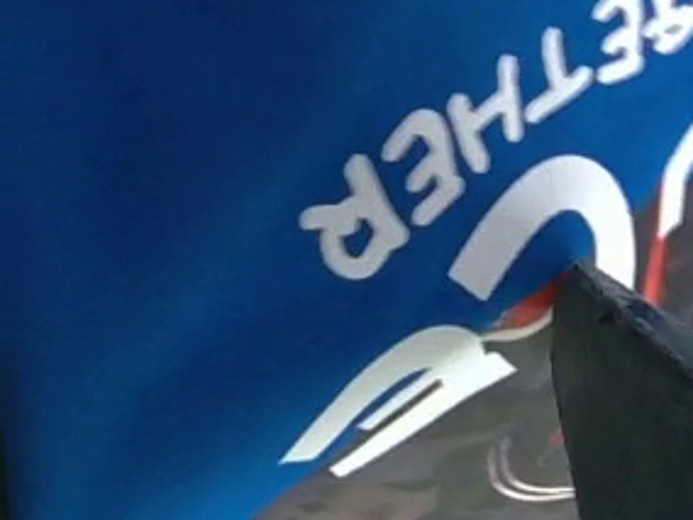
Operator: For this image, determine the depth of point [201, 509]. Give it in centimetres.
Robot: 15.9 cm.
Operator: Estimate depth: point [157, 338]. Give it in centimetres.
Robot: 13.9 cm.
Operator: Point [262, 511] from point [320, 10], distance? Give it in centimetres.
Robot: 8.1 cm.
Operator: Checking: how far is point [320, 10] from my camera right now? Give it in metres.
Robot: 0.125 m.
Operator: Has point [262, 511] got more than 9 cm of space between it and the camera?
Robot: Yes.
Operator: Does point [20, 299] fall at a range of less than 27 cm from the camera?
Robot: Yes.
